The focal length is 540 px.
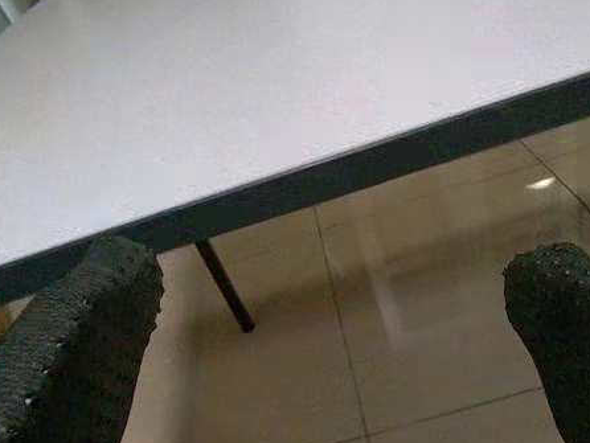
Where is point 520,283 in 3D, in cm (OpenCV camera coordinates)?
(4.1, 1.1, 9.7)

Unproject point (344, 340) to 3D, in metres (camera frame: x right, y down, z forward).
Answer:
(0.094, 0.229, 1.025)

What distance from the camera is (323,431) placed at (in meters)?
0.893

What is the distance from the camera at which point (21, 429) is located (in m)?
0.057

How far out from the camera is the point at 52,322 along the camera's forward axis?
0.069 m

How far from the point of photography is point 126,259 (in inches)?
3.56

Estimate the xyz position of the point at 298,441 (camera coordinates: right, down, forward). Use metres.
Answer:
(0.005, 0.369, 0.894)

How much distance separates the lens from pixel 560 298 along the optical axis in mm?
86

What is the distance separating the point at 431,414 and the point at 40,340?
87.9cm

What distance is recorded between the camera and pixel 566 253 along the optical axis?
0.091 metres

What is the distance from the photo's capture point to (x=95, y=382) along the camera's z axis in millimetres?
72

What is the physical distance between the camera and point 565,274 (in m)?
0.085

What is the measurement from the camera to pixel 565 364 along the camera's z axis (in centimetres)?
8.5
